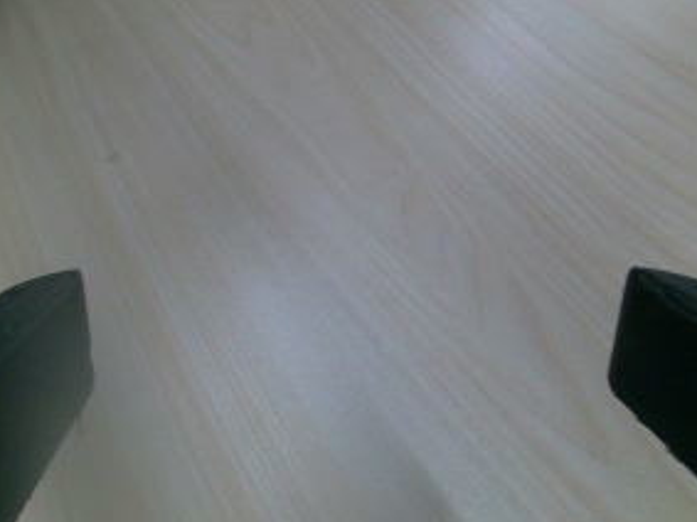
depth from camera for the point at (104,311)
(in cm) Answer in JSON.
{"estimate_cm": 19.2}
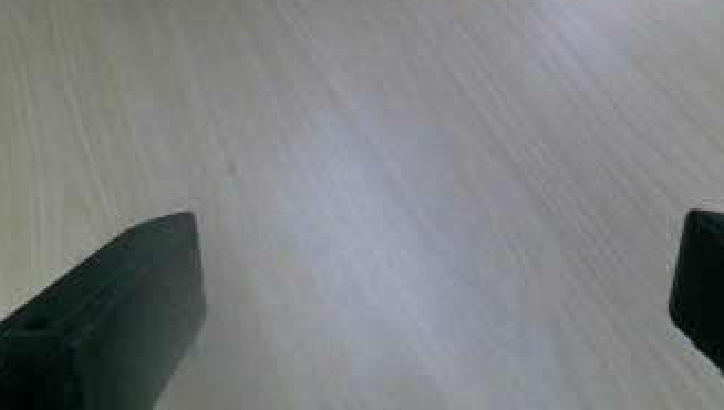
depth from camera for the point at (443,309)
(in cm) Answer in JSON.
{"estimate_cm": 22.2}
